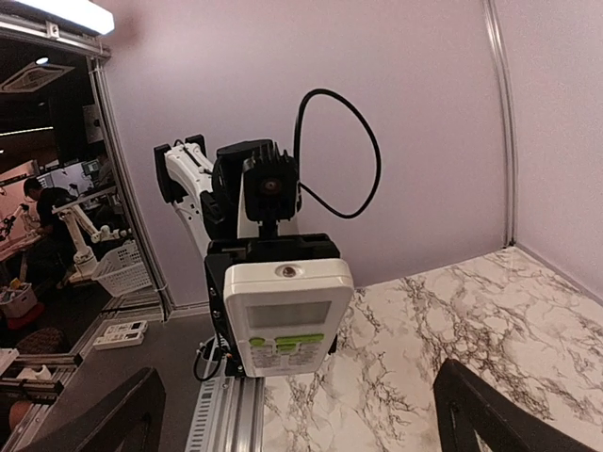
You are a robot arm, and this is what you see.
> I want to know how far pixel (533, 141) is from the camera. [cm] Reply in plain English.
That's 65.8 cm.
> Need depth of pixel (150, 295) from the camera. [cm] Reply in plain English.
Pixel (150, 295) sits about 96.1 cm away.
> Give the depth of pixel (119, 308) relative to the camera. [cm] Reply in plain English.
Depth: 92.4 cm.
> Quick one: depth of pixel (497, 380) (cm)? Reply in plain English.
The camera is 40.7 cm from pixel (497, 380).
